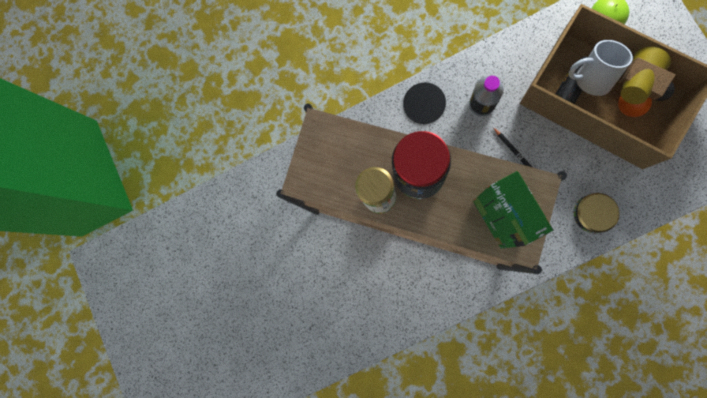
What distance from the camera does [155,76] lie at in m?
2.081

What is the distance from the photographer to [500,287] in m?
1.070

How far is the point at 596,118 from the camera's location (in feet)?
3.192

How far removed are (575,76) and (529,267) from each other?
1.561 ft

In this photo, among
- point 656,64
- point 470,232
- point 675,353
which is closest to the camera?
point 470,232

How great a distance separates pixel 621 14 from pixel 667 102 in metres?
0.218

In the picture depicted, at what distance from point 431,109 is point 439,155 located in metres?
0.493

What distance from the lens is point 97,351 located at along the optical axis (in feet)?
6.441

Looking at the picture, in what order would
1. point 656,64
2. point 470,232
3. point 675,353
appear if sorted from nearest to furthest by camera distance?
1. point 470,232
2. point 656,64
3. point 675,353

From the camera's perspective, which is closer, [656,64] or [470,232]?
[470,232]

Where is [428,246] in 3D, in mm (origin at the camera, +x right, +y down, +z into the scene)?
(168, 107, 1099)

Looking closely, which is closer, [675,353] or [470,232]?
[470,232]

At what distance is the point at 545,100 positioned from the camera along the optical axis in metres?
1.024

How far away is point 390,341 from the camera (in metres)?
1.083

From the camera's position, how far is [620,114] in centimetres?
108.2

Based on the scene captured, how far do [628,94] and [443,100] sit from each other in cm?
37.5

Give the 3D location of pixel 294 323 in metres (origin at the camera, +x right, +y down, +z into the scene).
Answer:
(-0.134, 0.283, 1.112)

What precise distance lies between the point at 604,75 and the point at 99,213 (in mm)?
1757

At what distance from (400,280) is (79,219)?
1361 millimetres

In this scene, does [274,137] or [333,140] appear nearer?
[333,140]

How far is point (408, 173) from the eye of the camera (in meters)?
0.668

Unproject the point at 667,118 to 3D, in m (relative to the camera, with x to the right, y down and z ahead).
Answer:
(0.688, -0.177, 1.070)

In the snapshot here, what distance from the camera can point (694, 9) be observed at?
1856 mm
